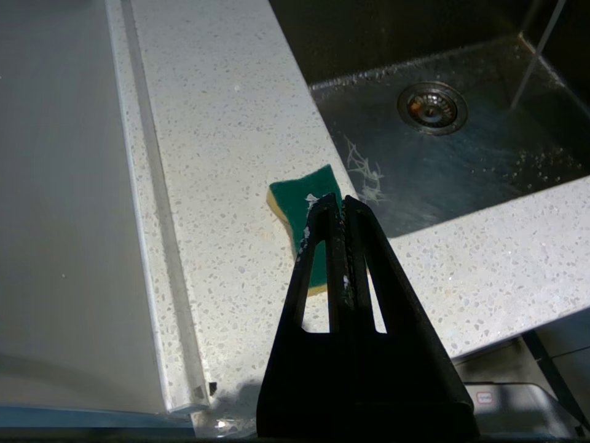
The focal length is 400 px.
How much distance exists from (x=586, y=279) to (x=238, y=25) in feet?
1.373

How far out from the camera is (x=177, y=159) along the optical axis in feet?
1.169

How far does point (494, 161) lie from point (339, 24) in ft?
1.043

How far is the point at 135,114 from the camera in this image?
36.4 cm

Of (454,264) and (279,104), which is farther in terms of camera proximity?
(279,104)

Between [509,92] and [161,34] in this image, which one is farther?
[509,92]

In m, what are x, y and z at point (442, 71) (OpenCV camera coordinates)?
(0.258, -0.262, 0.689)

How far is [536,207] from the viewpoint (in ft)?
1.041

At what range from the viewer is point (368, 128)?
0.640 metres

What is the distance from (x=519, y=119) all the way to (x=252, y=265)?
1.797ft

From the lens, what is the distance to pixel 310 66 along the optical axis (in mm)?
671

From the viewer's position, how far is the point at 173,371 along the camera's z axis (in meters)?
0.234

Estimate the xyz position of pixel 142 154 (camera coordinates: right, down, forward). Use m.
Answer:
(-0.124, -0.054, 0.331)

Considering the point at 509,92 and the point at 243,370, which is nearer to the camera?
the point at 243,370

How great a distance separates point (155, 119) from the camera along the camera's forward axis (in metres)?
0.381

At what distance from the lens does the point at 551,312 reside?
0.278 meters

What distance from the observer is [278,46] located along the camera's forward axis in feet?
1.419

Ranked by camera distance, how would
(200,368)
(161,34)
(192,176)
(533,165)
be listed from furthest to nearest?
1. (533,165)
2. (161,34)
3. (192,176)
4. (200,368)

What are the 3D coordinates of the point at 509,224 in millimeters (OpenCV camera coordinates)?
(170, 3, 311)

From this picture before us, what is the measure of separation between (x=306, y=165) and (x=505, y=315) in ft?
0.637

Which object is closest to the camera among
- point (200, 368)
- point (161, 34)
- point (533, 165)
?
point (200, 368)

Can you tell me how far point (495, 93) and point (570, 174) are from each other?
0.181 meters

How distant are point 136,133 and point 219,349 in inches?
7.80
